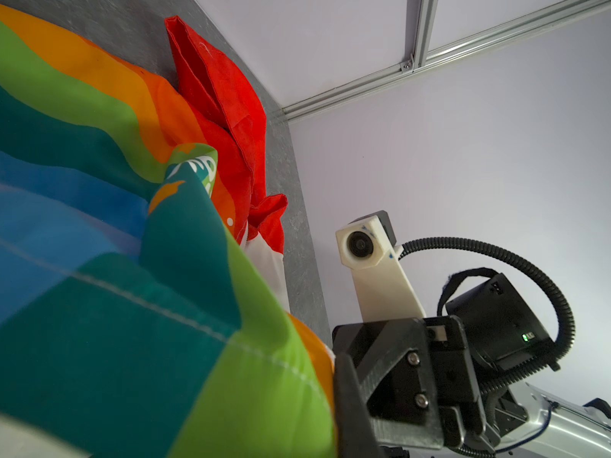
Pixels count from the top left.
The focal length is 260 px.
From the camera, pixel (603, 87) is more distant than pixel (566, 422) by 32 cm.
The distance from the camera to pixel (389, 124) comes out to 70 cm.
From the lens, pixel (351, 98) is about 73 cm away.
